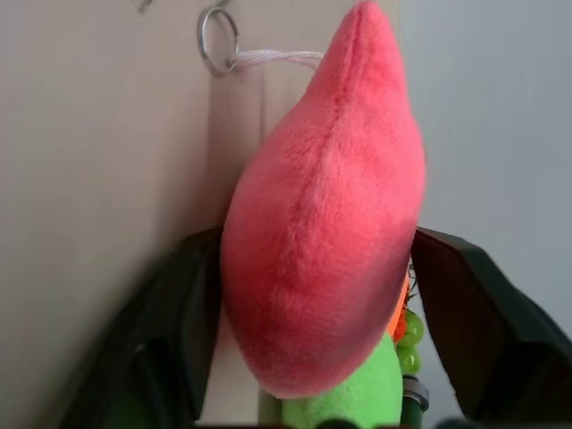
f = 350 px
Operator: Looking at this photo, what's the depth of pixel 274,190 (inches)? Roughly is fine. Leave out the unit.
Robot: 3
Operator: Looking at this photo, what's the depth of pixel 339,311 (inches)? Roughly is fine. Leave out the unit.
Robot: 3
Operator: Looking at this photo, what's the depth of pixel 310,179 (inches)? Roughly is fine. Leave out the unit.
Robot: 3
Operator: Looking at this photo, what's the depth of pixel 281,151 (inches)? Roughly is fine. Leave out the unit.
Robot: 3
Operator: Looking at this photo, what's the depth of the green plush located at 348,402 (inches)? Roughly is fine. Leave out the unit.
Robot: 5
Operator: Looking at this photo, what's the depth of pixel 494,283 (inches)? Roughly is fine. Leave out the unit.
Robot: 3
